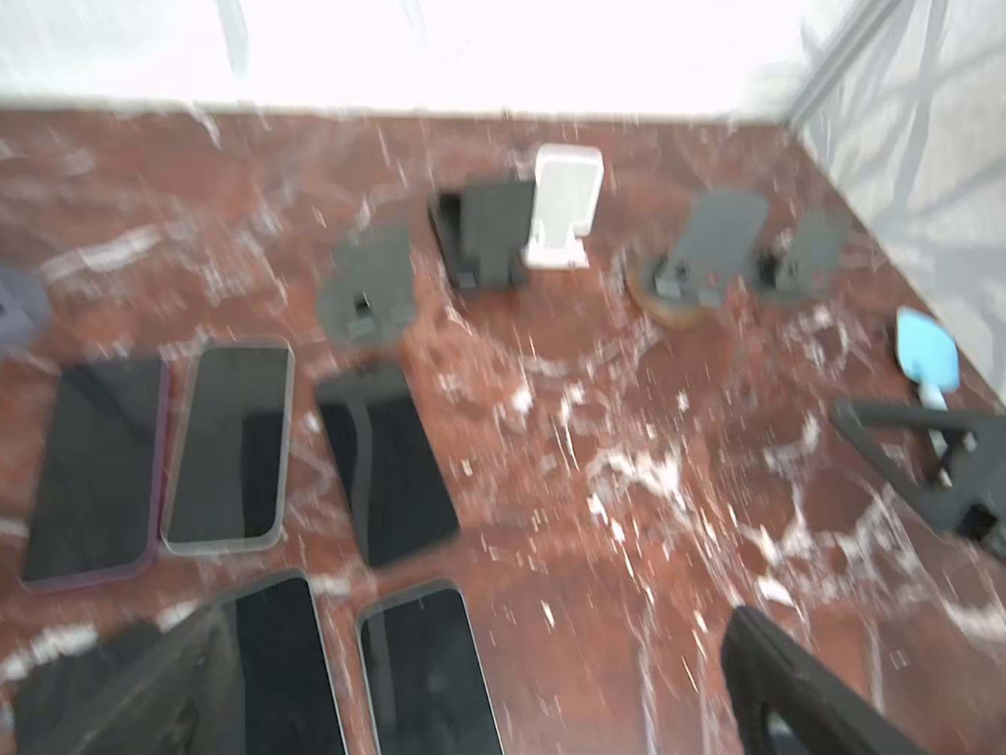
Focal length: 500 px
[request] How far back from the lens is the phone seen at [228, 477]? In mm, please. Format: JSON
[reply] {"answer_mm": 349}
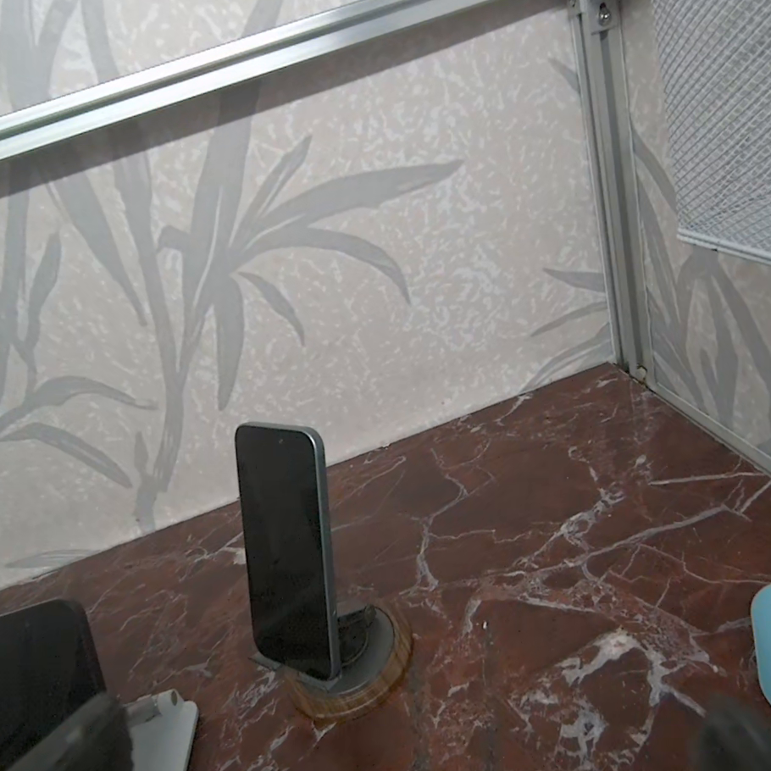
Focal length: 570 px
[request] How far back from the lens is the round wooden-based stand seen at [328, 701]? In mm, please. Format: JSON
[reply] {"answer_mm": 375}
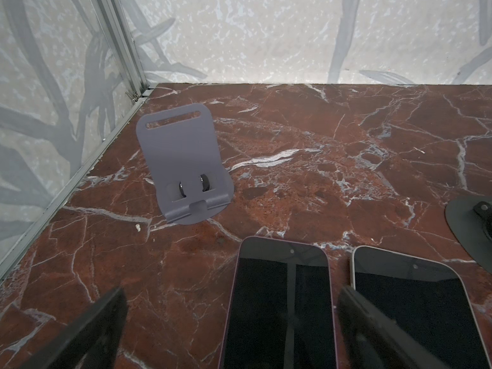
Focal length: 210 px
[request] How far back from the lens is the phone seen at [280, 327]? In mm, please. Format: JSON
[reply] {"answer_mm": 145}
